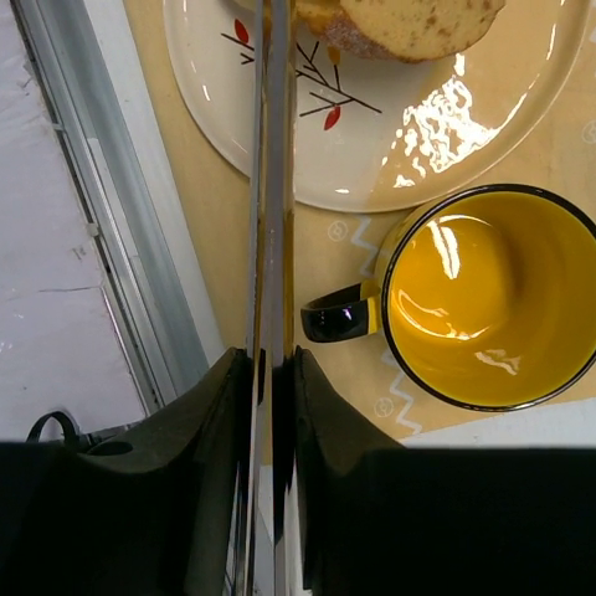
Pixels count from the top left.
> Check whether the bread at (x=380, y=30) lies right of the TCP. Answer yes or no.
yes
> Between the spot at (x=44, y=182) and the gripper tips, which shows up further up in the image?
the spot at (x=44, y=182)
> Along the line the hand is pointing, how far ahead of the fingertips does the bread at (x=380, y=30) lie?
11.6 cm
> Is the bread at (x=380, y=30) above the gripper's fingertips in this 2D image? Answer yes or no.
yes
